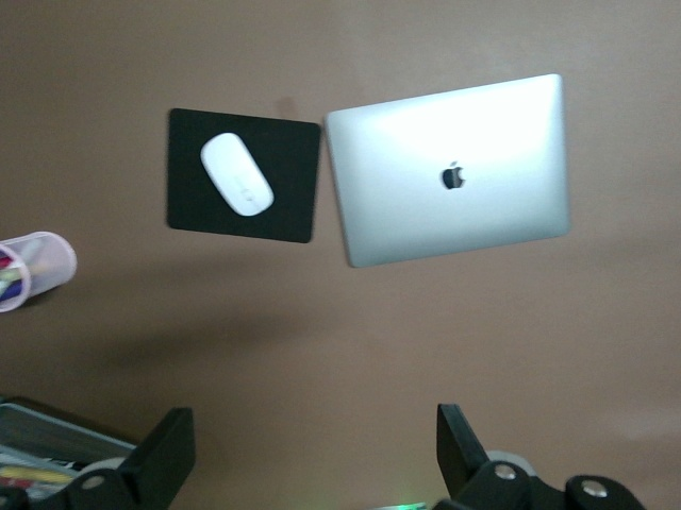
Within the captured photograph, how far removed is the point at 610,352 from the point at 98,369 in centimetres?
77.4

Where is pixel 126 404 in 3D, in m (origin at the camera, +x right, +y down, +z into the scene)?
(-0.342, 0.227, 0.642)

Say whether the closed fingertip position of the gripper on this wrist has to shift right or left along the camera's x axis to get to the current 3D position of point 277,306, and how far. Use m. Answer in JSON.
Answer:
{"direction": "left", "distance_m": 0.087}

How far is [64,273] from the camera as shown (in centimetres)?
57.5

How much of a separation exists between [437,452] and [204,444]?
0.609m

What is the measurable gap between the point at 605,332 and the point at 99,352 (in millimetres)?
757

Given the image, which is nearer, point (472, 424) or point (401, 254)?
point (401, 254)

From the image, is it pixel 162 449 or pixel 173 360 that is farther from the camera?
pixel 173 360

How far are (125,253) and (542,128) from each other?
597 mm

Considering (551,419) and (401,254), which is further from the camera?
(551,419)

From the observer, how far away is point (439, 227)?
0.565 metres

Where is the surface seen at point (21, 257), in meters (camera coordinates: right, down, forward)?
(-0.404, -0.003, 0.512)

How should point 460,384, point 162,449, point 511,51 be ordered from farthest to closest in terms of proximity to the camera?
point 460,384 → point 511,51 → point 162,449

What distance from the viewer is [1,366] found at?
63.2 cm

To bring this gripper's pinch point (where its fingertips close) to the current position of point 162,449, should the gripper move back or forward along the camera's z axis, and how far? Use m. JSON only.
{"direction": "back", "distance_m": 0.041}

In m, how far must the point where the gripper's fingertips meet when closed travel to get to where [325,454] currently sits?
0.549

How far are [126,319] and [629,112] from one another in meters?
0.755

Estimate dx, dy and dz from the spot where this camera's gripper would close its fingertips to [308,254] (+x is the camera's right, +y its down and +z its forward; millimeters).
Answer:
(-40, -70, 418)

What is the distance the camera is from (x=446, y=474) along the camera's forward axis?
13.6cm

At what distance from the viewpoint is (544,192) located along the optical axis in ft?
1.812

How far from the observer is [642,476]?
2.132ft

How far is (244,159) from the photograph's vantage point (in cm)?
53.7

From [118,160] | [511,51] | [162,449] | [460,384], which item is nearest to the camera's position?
[162,449]

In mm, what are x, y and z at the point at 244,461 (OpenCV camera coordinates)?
(-160, 326, 660)

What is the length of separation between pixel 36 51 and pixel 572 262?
0.773 metres

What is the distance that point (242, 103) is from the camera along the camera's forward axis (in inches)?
21.26

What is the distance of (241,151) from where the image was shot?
53.7cm
